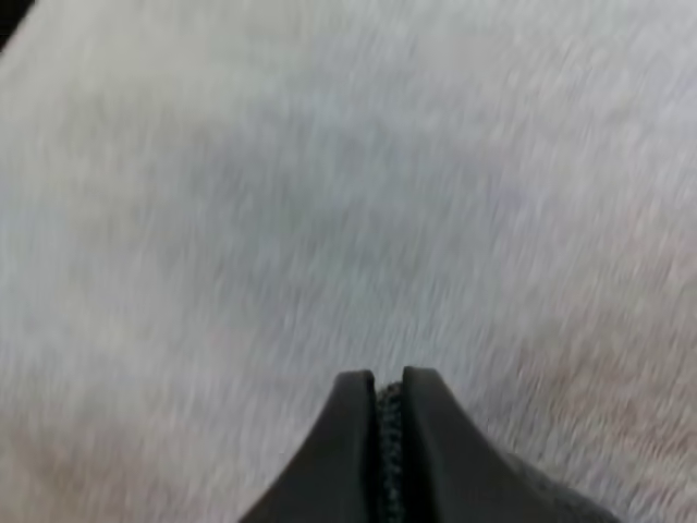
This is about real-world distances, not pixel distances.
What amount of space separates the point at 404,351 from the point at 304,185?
0.100 metres

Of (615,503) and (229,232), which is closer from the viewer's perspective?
(615,503)

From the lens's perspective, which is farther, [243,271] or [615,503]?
[243,271]

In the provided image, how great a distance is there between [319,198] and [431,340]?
0.299 ft

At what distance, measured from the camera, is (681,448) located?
0.779 ft

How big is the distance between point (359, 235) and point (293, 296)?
0.136ft

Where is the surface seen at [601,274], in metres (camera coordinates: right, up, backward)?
(0.098, -0.001, -0.266)

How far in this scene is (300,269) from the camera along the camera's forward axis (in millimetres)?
308

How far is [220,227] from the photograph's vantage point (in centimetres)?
33.2

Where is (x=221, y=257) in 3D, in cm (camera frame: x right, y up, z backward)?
(-6.6, 0.7, -32.5)

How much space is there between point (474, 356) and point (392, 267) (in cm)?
5.4

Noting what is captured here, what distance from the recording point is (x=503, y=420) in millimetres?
258

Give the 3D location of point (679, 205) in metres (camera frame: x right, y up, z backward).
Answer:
(0.129, 0.027, -0.267)

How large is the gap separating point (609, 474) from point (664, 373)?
0.046 metres

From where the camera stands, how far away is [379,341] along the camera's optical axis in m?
0.283

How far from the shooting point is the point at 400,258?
11.57 inches

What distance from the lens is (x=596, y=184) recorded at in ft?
0.915

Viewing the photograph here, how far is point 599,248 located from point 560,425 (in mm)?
73

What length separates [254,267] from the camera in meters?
0.317

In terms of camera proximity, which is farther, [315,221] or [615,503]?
[315,221]

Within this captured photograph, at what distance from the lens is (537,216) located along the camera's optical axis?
0.282m
